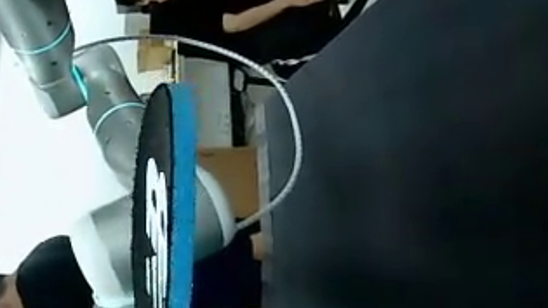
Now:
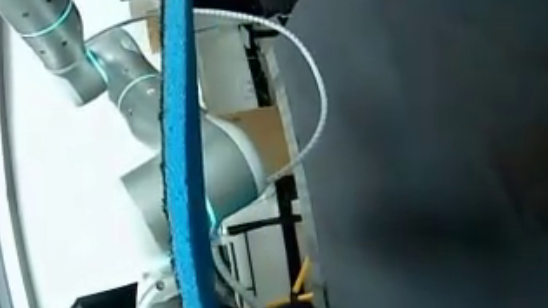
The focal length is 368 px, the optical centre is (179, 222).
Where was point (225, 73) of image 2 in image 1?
[205, 102]
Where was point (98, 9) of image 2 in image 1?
[93, 18]
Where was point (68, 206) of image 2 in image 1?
[27, 211]
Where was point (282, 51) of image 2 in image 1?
[273, 110]
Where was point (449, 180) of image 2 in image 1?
[418, 288]
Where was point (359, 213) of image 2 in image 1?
[321, 291]
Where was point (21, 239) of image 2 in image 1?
out of view
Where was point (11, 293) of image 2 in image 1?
out of view
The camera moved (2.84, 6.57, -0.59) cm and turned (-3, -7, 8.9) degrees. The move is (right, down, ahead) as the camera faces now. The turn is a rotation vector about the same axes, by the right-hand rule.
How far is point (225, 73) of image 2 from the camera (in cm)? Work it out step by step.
Match in image 1: (205, 102)
Lens distortion: too large to triangulate
Depth by eye ~ 314.2 cm
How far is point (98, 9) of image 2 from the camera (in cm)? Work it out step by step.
Match in image 1: (93, 18)
Lens distortion: too large to triangulate
Depth by eye ~ 313.1 cm
